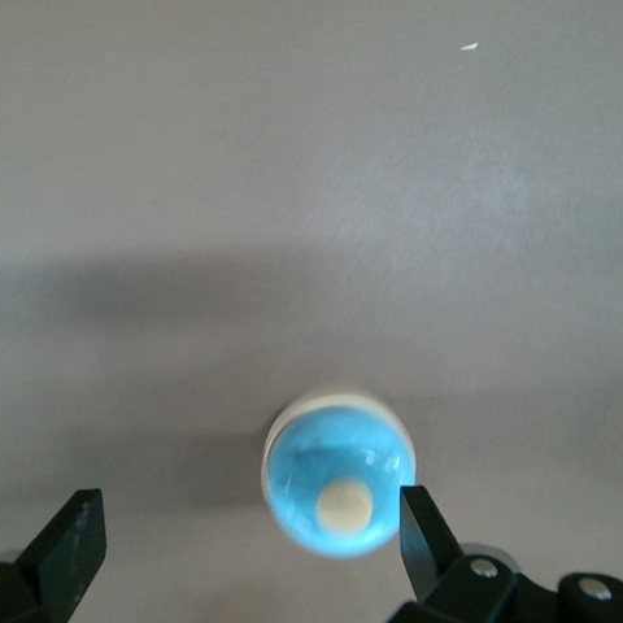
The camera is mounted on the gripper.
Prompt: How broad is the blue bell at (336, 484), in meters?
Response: 0.060m

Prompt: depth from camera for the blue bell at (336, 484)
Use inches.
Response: 7.1in

